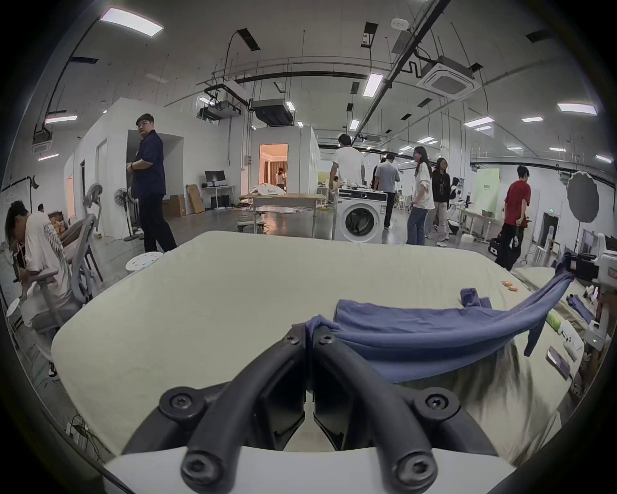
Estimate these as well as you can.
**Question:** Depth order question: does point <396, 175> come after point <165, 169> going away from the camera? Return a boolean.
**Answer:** false

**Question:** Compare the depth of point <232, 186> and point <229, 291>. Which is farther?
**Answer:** point <232, 186>

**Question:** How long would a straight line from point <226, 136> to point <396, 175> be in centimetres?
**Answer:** 584

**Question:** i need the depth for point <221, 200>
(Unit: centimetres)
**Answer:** 545

